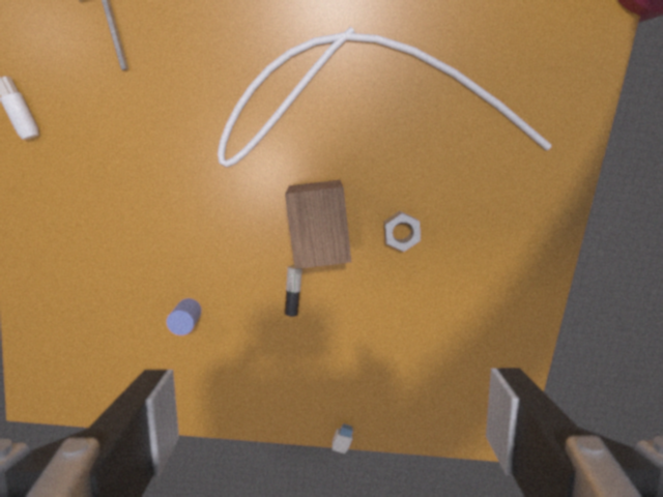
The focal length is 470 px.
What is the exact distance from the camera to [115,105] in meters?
0.427

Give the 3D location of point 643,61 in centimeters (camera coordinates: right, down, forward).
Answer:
(74.9, -44.8, 112.4)

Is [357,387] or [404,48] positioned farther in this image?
[357,387]

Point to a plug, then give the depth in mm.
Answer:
[342, 438], 507 mm

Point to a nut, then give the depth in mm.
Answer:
[406, 240], 455 mm

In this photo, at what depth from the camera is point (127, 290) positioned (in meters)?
0.471

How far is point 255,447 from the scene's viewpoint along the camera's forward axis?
1358mm

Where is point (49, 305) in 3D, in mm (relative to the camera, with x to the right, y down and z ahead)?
(-284, 58, 472)

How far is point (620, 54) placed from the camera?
429 mm

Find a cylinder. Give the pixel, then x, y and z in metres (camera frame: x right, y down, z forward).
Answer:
[183, 316], at (-0.140, 0.064, 0.444)

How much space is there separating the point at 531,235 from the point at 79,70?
0.453 m

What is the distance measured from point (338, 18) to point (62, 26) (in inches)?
9.48

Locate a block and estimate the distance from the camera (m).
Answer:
[318,224], 0.398 m

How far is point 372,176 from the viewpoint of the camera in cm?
45.0

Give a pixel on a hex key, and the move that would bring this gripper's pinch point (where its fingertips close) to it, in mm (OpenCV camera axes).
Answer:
[114,34], offset (-188, -229, 275)

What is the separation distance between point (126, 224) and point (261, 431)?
0.262 meters

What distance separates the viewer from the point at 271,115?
17.04 inches

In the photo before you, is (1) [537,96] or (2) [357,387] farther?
(2) [357,387]

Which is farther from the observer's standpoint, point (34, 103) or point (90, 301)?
point (90, 301)

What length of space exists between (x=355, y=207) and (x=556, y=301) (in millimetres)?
233

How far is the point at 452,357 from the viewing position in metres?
0.500

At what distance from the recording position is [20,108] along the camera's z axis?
41.3cm

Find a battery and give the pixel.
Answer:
[292,291]
